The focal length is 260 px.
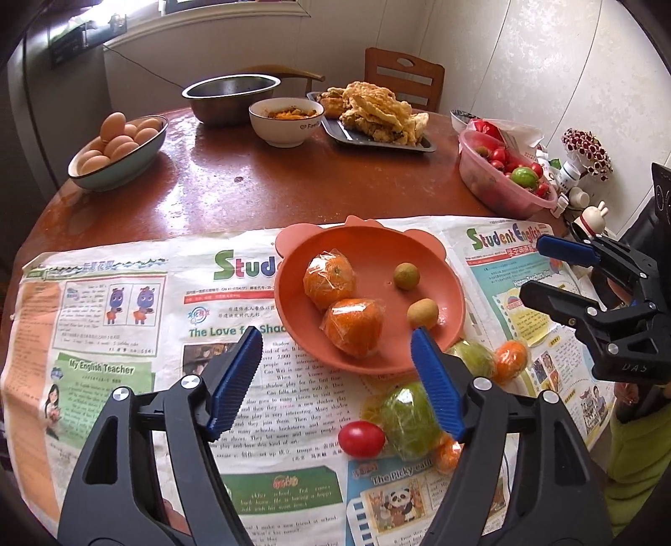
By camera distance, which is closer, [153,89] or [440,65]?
[153,89]

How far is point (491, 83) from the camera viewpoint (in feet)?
2.309

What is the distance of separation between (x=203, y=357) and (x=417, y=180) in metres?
0.355

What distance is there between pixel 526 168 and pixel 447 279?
0.272m

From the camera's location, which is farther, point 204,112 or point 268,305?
point 204,112

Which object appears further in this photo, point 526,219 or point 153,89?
point 153,89

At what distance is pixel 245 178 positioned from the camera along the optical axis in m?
0.301

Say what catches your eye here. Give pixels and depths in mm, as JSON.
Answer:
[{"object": "newspaper", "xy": [126, 319], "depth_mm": 167}]

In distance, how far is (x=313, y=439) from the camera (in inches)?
5.82

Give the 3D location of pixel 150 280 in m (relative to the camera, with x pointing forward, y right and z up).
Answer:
(0.193, -0.169, -0.011)

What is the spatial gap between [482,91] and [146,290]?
123.8cm

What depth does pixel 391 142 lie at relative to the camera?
40.9 cm

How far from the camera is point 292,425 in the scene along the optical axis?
5.92 inches

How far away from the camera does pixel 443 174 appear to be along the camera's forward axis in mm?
393

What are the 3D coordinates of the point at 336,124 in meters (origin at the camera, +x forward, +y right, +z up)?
(0.439, 0.002, 0.273)

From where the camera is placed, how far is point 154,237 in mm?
225

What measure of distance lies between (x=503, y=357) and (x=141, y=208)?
1.353 ft

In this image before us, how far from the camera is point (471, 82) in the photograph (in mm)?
797
